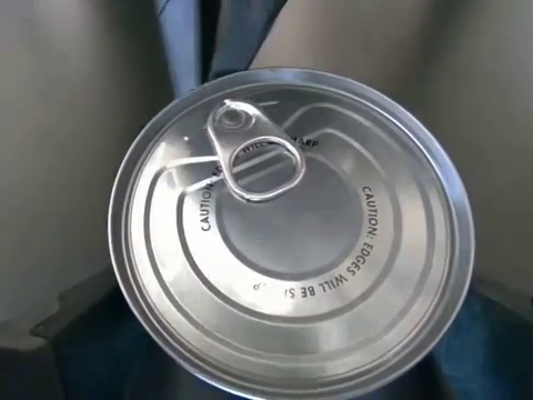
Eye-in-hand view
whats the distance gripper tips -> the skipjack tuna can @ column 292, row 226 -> 3 cm from the fingertips.
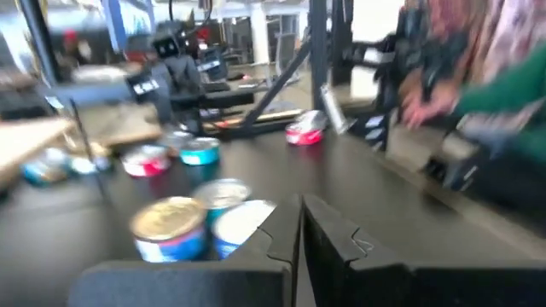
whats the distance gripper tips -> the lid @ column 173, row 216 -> 28 cm from the fingertips.
